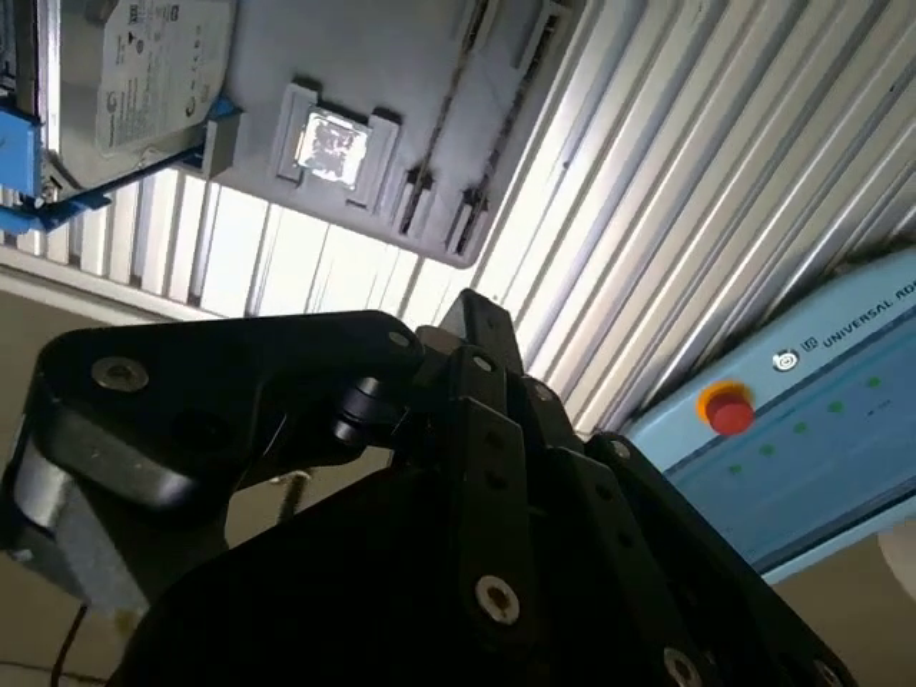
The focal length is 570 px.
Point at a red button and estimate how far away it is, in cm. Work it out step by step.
Location: (730, 410)
Endpoints: (706, 413), (753, 413)
Apparent size = 753 - 706 = 47 px
True size ≈ 3.0 cm
Depth = focal length * true size / apparent size = 570 * 3.0 / 47 = 36.4 cm
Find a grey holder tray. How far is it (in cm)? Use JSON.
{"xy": [358, 59], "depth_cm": 30.8}
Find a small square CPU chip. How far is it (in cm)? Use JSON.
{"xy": [334, 146], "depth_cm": 32.2}
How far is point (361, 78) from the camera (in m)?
0.313
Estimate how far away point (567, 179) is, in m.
0.350
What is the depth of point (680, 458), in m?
0.422
